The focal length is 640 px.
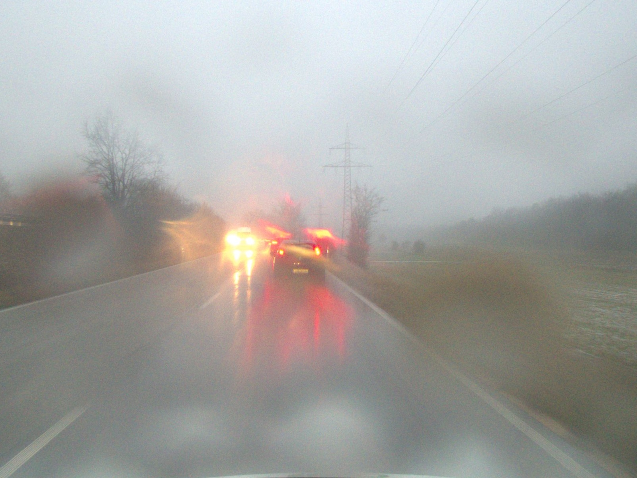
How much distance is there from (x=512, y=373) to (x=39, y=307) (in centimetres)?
1102

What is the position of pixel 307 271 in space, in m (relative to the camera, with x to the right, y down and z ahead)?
(-0.32, 0.94, 19.56)

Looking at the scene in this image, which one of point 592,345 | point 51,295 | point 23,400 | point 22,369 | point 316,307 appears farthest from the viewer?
point 592,345

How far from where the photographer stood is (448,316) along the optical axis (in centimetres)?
1224

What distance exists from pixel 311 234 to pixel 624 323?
24.5 meters

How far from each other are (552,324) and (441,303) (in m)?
23.9

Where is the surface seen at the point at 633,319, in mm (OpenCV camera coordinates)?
(18173, 4428, 37542)

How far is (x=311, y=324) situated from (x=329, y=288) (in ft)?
3.80

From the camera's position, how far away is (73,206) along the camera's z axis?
77566 millimetres

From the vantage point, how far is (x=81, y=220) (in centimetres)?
7811

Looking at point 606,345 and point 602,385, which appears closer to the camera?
point 602,385

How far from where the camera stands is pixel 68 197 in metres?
77.3

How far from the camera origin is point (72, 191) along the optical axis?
254ft

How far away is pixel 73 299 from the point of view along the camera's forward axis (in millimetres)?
16155

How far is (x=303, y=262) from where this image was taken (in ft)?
64.2

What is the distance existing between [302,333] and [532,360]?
1169cm

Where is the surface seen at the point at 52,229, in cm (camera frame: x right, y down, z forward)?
(-3221, -107, 7728)

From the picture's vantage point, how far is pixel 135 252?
5484 centimetres

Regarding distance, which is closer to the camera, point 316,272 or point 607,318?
point 316,272

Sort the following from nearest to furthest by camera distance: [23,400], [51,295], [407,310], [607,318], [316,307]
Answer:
[23,400] < [407,310] < [51,295] < [316,307] < [607,318]

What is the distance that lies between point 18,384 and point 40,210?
7661 cm

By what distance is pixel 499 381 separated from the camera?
728 centimetres

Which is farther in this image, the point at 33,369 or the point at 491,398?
the point at 33,369
